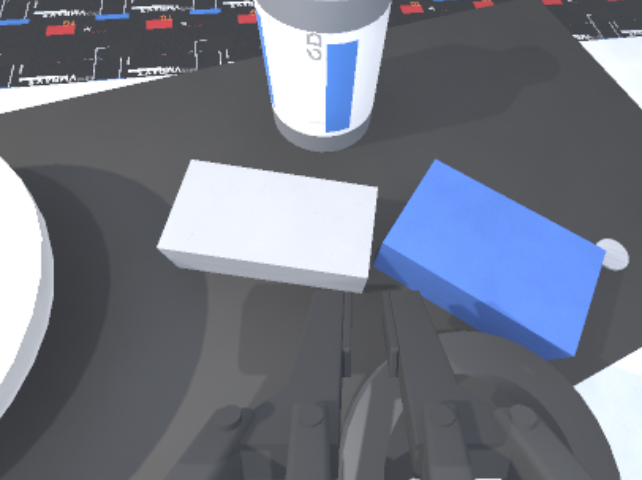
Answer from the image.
1. I need the approach-axis distance from the fingertips to the roll of tape seen at x=509, y=378. I need it in inches.
0.8 inches.
2. Lateral offset direction of the block seen at x=271, y=226 relative to the TCP: left or right?
Left.
3. Relative to the gripper, how far over to the left or right is the bottle seen at x=321, y=21? I need it in inches.
0.7 inches to the left.
4. In the wrist image, what vertical offset does the bottle seen at x=321, y=21 have from the end effector's pointing axis? I need it in inches.
3.5 inches up.
5. Is the roll of tape seen at x=509, y=378 leftward or rightward of the gripper?
Right.
6. I want to know the distance between the gripper fingertips and the block seen at x=494, y=262. I need it in inches.
3.0 inches.
7. Which one is the hand closer to, pixel x=255, y=360 or the coin seen at x=614, y=255?
Pixel x=255, y=360.
